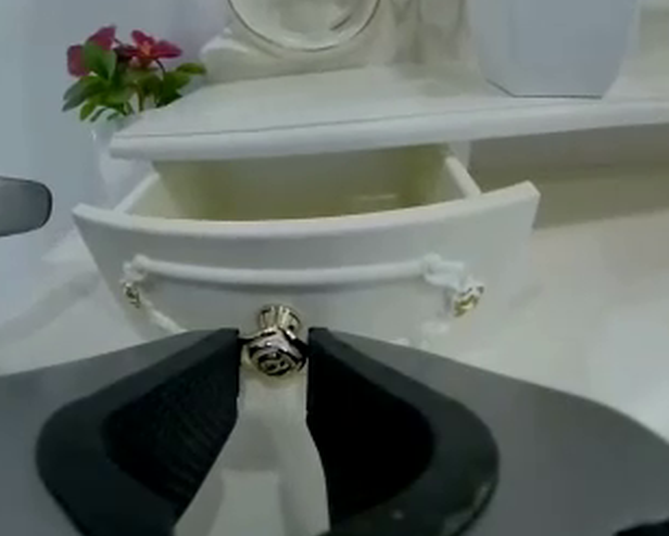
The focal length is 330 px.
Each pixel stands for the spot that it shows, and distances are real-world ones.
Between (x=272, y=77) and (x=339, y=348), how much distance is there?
0.645ft

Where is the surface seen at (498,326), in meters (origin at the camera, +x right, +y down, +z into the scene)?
(0.074, 0.029, 0.152)

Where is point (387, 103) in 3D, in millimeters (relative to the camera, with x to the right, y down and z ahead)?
(25, -68, 128)

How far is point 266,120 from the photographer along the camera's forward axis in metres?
0.122

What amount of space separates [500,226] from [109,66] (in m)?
0.232

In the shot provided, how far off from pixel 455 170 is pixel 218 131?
9.6 cm

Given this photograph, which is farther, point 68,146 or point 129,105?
point 68,146

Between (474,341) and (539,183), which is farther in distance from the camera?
(539,183)

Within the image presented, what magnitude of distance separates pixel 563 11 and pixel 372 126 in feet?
0.284

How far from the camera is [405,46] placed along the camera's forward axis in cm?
19.4

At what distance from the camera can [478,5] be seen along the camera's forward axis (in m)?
0.115

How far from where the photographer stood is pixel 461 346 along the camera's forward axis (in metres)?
0.146

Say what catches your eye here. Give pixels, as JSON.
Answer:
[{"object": "drawer", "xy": [318, 241]}]

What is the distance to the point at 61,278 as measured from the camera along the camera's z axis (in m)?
0.184

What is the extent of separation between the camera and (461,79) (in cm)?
15.1

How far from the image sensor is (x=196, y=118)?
13.6 cm

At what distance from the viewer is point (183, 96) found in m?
0.198

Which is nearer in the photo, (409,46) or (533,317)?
(533,317)
